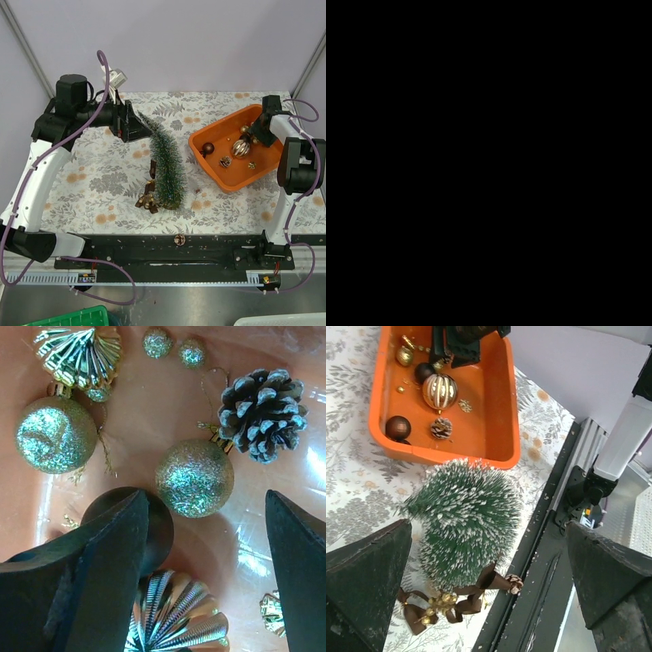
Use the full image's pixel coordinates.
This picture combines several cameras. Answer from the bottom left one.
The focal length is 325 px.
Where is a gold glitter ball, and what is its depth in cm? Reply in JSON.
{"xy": [194, 478], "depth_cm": 13.6}
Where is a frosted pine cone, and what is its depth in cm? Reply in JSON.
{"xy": [261, 413], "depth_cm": 12.9}
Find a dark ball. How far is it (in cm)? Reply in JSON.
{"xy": [160, 523], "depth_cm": 15.5}
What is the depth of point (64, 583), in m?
0.065
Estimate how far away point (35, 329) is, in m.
0.133
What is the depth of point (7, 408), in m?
0.151
